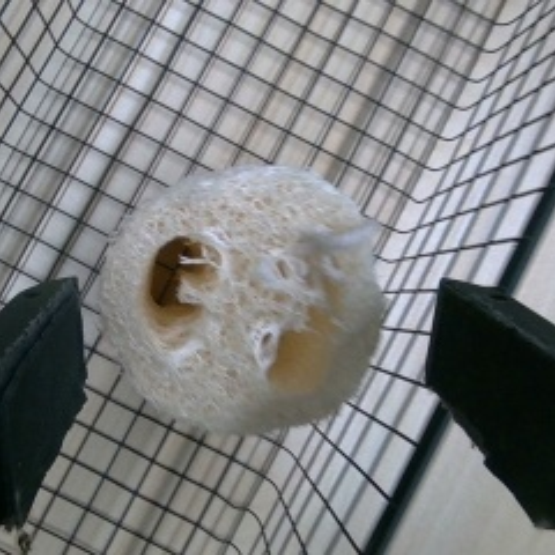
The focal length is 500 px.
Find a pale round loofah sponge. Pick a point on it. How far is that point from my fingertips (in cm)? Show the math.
Where the fingertips would meet: at (255, 311), depth ≈ 11.4 cm
Pale round loofah sponge: at (243, 306), depth ≈ 10.6 cm
Forward = object depth - fingertip depth = 10.6 - 11.4 = -0.8 cm
Right of the fingertips ≈ -0.3 cm
Down from the fingertips ≈ -0.1 cm
Total distance = √(forward² + right² + down²) = √((-0.8)² + (-0.3)² + (-0.1)²) = 0.9 cm
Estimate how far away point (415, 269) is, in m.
0.190
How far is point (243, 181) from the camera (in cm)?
10.1
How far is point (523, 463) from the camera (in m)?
0.073
